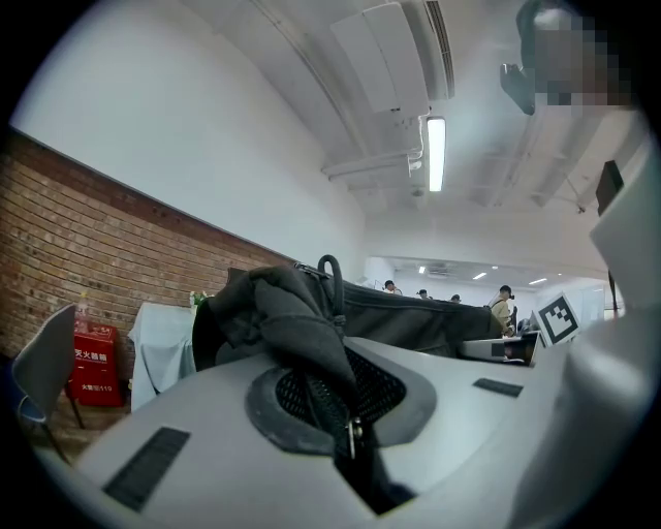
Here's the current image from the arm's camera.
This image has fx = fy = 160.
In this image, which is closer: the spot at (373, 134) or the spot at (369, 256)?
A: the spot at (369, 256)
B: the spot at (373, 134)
B
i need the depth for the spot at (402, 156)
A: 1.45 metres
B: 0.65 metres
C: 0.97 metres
A
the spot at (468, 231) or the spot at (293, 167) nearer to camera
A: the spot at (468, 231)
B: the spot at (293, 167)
B
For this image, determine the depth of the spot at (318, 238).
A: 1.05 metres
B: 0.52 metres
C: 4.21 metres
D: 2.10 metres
D
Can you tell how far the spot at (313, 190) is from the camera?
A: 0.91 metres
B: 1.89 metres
B
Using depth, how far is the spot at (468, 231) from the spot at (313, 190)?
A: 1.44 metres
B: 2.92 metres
B
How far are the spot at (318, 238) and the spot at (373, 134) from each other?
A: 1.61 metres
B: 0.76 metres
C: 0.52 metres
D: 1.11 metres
A
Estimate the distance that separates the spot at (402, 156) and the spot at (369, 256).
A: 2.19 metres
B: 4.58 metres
A
